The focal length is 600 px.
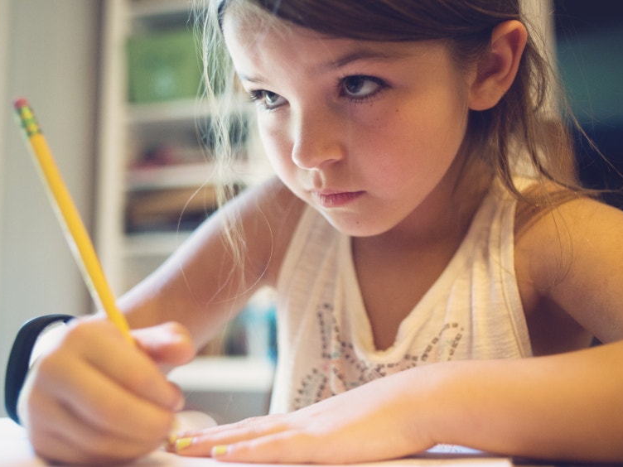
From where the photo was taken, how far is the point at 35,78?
57.4 inches

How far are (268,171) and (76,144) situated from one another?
547 mm

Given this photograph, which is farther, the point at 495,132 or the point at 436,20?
the point at 495,132

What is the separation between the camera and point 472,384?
0.36m

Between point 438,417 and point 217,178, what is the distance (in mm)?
508

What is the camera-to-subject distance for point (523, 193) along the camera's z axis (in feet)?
1.99

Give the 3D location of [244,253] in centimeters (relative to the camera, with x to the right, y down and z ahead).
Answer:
(-8, 2, 73)

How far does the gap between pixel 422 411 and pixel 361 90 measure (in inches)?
10.0

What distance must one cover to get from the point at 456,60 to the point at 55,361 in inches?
15.4

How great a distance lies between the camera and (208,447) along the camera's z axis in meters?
0.37

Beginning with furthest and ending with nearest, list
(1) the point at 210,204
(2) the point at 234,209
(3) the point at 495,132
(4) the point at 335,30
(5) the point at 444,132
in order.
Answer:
1. (1) the point at 210,204
2. (2) the point at 234,209
3. (3) the point at 495,132
4. (5) the point at 444,132
5. (4) the point at 335,30

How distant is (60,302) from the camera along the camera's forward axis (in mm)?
1586

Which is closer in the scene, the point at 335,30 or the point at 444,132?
the point at 335,30

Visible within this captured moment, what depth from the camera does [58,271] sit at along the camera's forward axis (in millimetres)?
1577

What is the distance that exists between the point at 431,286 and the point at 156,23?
1.54 metres

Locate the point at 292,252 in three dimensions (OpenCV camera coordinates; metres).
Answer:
(-0.02, 0.02, 0.72)

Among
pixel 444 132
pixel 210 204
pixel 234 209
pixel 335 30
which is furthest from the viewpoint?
pixel 210 204

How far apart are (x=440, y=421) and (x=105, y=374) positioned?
0.19m

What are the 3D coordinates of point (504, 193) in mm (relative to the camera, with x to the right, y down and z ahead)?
(203, -42, 622)

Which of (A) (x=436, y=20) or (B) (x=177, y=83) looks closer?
(A) (x=436, y=20)

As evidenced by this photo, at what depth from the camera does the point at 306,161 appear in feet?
1.58

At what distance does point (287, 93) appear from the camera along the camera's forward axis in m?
0.48

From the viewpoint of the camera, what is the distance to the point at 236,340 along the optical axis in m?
1.74
